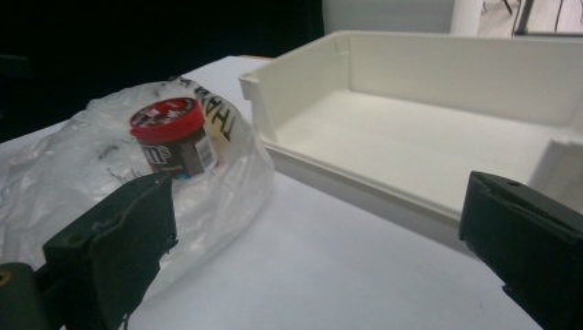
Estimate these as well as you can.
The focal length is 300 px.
How far off is point 454,204 from whoever took this picture in centimeters? A rough figure will do. Don't use digits.
Twenty-four centimetres
How far off is point 487,70 from whoever took this picture in centimeters? A rough figure will do. Don't use digits.
Thirty-two centimetres
How far off is point 468,101 from whoever took this picture in centimeters? A rough figure will do. Don't use digits.
Thirty-four centimetres
How far off is point 79,189 from whoever took this picture in centimeters? A rough figure will do. Don't use digits.
Twenty-nine centimetres
How far off is point 70,29 from whoever took this picture in centimeters? A rough figure will do. Don't use digits.
Seventy-nine centimetres
How far off is point 415,198 from whoever took this picture in centimeters? A rough figure will do. Don't use digits.
Twenty-one centimetres
I need to know if point 285,281 is closer than 10 centimetres to the camera. (Y/N)
N
What's the 3D distance point 285,281 to point 415,198 in centimeters? A rough figure will do. Don't use digits.
Eleven centimetres
